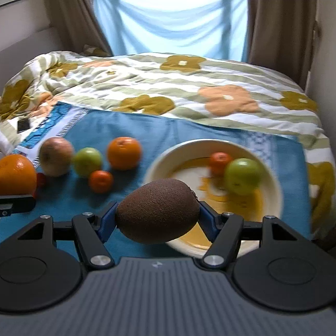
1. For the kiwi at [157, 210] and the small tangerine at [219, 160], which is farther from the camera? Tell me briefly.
The small tangerine is the farther one.
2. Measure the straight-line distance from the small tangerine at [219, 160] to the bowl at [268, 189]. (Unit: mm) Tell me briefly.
Roughly 92 mm in a straight line.
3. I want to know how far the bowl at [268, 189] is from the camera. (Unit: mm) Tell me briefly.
Close to 269 mm.
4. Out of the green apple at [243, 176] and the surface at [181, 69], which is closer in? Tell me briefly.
The green apple at [243, 176].
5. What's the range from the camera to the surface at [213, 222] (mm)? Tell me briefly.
Approximately 106 mm.
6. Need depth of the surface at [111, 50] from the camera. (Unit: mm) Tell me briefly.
1522 mm from the camera.
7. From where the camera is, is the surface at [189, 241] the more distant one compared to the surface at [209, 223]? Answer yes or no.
yes
